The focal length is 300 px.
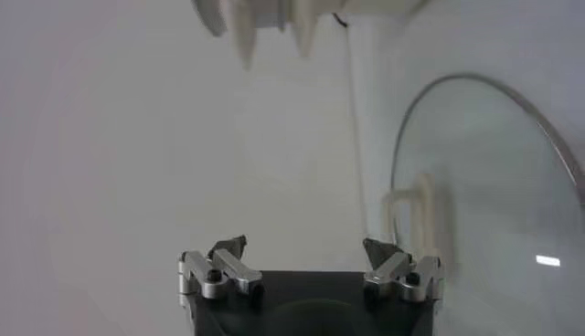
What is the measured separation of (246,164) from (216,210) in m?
0.105

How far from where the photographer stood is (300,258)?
58.3cm

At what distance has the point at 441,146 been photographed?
0.284 m

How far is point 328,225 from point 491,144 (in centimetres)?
39.7

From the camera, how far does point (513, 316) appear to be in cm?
21.3

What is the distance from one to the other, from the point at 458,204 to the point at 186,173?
469mm

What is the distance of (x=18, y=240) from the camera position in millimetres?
564

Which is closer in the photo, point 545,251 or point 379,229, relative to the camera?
point 545,251

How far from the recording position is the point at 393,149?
0.409 meters

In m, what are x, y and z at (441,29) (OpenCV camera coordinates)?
(0.133, -0.126, 0.268)

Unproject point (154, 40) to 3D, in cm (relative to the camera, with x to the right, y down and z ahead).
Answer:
(-26.6, -24.7, 57.2)

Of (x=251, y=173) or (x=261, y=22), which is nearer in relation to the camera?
(x=261, y=22)

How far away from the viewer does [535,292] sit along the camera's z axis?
7.59 inches

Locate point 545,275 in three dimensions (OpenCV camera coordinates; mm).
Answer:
(156, 66, 184)

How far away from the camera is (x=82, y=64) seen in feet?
1.860

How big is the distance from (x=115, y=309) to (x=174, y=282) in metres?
0.123

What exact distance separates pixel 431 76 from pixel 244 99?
1.215ft

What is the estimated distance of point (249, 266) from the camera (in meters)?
0.579

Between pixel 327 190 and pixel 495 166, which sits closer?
pixel 495 166

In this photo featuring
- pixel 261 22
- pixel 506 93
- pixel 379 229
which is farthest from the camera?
pixel 379 229

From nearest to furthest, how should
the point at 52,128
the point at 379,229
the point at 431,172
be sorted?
1. the point at 431,172
2. the point at 379,229
3. the point at 52,128

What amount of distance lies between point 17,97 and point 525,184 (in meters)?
0.782

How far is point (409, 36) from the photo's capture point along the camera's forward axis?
33.1 centimetres
